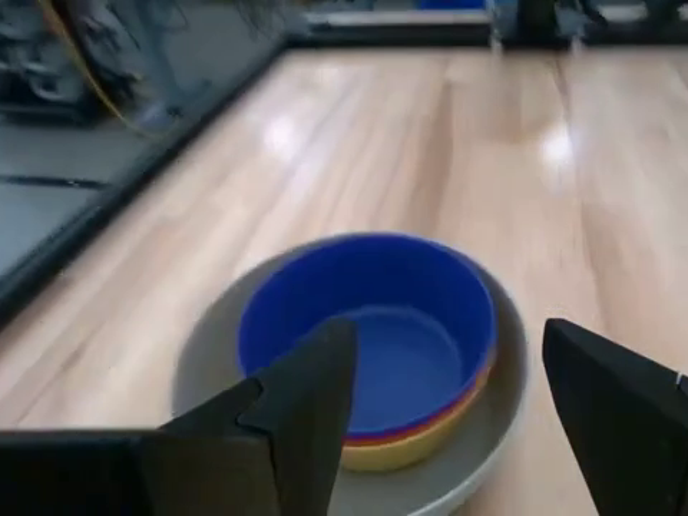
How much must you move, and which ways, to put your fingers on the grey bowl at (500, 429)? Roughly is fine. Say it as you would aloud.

right two centimetres, then down six centimetres, then forward four centimetres

